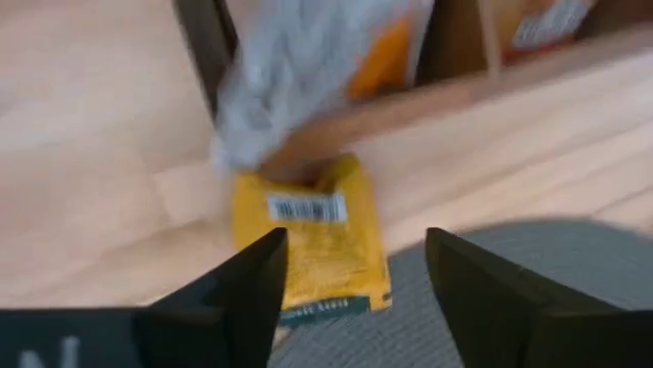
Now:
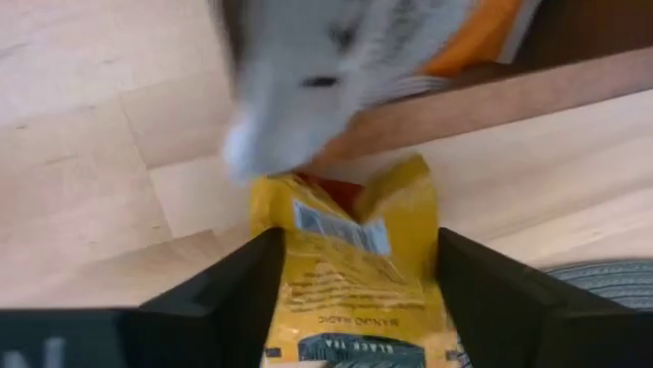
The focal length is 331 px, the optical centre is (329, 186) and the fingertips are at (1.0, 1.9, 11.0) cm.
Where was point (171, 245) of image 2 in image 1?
[173, 230]
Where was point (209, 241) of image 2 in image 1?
[203, 226]
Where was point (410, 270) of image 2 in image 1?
[359, 235]
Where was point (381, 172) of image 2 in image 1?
[325, 167]
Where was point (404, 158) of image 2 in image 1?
[341, 156]
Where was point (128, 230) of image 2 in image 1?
[138, 221]
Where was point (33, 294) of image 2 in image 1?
[65, 276]
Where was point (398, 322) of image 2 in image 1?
[350, 282]
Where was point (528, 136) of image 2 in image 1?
[436, 134]
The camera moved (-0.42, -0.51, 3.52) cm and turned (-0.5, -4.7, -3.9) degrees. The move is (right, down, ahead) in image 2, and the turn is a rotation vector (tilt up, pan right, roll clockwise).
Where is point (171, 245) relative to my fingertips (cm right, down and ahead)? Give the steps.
In image 1: (173, 230)
Lens distortion: small
With the camera's turn undone = (173, 230) rotated by (0.5, 4.7, 3.9) degrees = (203, 216)
Parallax in x = 203 - 171 = 32 px
Pixels from centre = 203 - 329 = -126 px
Depth = (focal length * move right - pixels from centre * move ahead) / parallax = (331 * (-0.42) - (-126) * 3.52) / 32 = (-139.02 - (-443.52)) / 32 = 304.5 / 32 = 9.5 cm
Right of the camera = (x - centre x) * depth / focal length = (171 - 329) * 9.5 / 331 = -4.5 cm
Down from the camera = (y - centre y) * depth / focal length = (245 - 186) * 9.5 / 331 = 1.7 cm
From the fingertips = (right, down, depth) - fingertips = (-4.5, 1.7, 9.5) - (1.0, 1.9, 11.0) = (-5.5, -0.2, -1.5) cm
If I closed now, would that point be between the fingertips? no
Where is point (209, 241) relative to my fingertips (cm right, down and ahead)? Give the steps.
In image 1: (203, 226)
Lens distortion: small
With the camera's turn undone = (203, 226) rotated by (0.5, 4.7, 3.9) degrees = (231, 215)
Parallax in y = 215 - 241 = -26 px
Pixels from centre = 215 - 186 = 29 px
Depth = (focal length * move down - pixels from centre * move ahead) / parallax = (331 * (-0.51) - 29 * 3.52) / (-26) = (-168.81 - 102.08) / (-26) = -270.89 / (-26) = 10.4 cm
Right of the camera = (x - centre x) * depth / focal length = (209 - 329) * 10.4 / 331 = -3.8 cm
Down from the camera = (y - centre y) * depth / focal length = (241 - 186) * 10.4 / 331 = 1.7 cm
From the fingertips = (right, down, depth) - fingertips = (-3.8, 1.7, 10.4) - (1.0, 1.9, 11.0) = (-4.8, -0.2, -0.6) cm
If I closed now, would that point be between the fingertips? maybe
